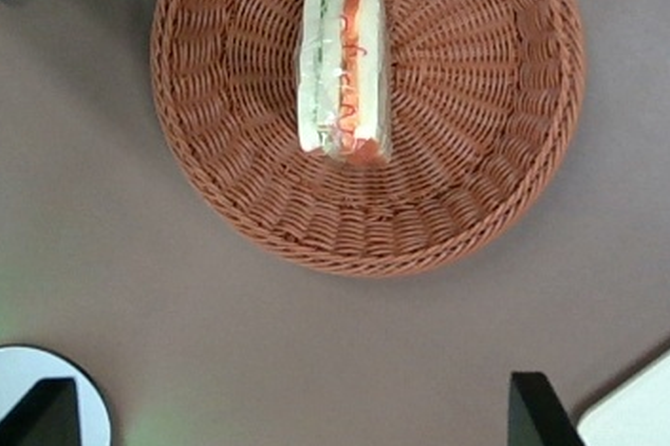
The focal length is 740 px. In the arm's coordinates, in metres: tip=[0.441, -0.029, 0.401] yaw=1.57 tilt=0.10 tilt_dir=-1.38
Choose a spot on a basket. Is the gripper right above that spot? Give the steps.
Basket: pixel (488, 152)
Where the gripper would land: (419, 116)
Gap right in the image ≈ 0.051 m
Gap up in the image ≈ -0.027 m
Image right, in the arm's axes = (cos(yaw), sin(yaw)) = (cos(1.57), sin(1.57)) = (0.001, 1.000)
Image up, in the arm's axes = (-sin(yaw), cos(yaw)) = (-1.000, 0.001)
Move = gap right × image right + gap up × image up = 0.051 × (0.001, 1.000) + (-0.027) × (-1.000, 0.001) = (0.027, 0.051) m
New position = tip + move = (0.441, -0.029) + (0.027, 0.051) = (0.468, 0.022) m
Distance to move = √(0.027² + 0.051²) = 0.058 m
Lined up (within 0.02 m)? 0.058 ≥ 0.02, so no
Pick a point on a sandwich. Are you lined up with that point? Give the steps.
Sandwich: pixel (342, 55)
Where the gripper would land: (419, 116)
Gap right in the image ≈ -0.044 m
Gap up in the image ≈ 0.050 m
Image right, in the arm's axes = (cos(yaw), sin(yaw)) = (cos(1.57), sin(1.57)) = (0.001, 1.000)
Image up, in the arm's axes = (-sin(yaw), cos(yaw)) = (-1.000, 0.001)
Move = gap right × image right + gap up × image up = -0.044 × (0.001, 1.000) + 0.050 × (-1.000, 0.001) = (-0.050, -0.044) m
New position = tip + move = (0.441, -0.029) + (-0.050, -0.044) = (0.391, -0.073) m
Distance to move = √((-0.050)² + (-0.044)²) = 0.067 m
Lined up (within 0.02 m)? 0.067 ≥ 0.02, so no
